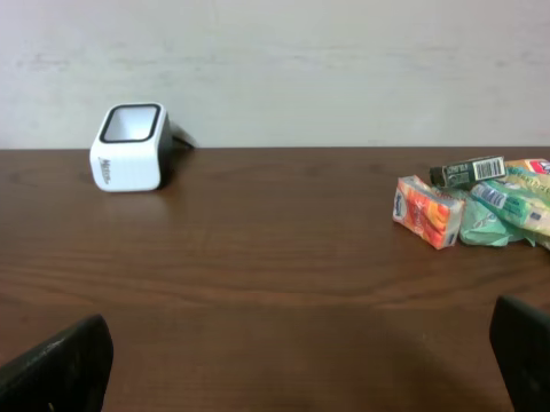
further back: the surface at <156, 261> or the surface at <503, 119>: The surface at <503, 119>
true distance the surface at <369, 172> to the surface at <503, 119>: 0.241m
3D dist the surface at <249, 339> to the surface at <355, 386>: 0.088m
